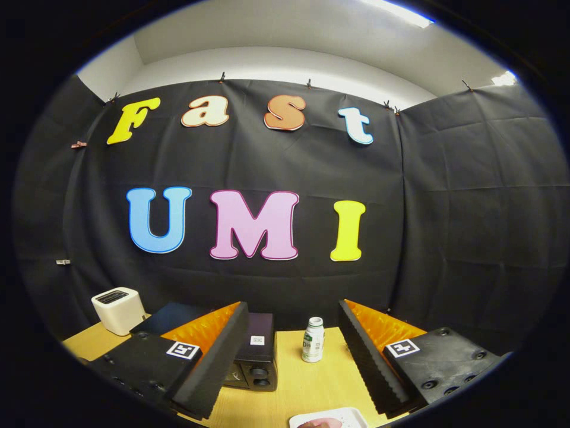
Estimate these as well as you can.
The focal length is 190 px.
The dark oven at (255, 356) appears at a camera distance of 0.275 meters.
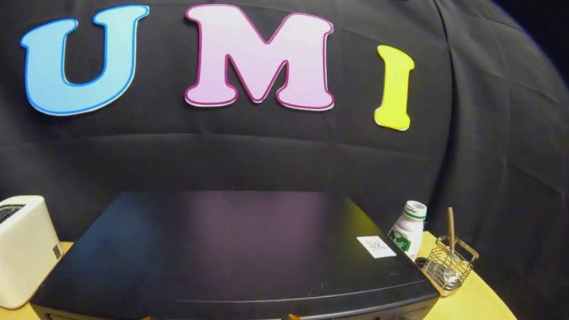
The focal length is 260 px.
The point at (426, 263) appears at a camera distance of 0.471 meters.
